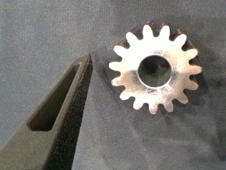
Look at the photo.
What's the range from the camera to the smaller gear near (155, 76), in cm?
11.4 cm

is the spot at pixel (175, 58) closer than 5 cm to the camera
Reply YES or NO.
NO

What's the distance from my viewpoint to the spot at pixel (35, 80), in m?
0.141 m

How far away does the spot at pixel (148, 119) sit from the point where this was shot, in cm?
13.5 cm

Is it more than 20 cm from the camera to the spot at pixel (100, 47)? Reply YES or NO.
NO

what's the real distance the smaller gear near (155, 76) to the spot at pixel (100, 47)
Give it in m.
0.034 m

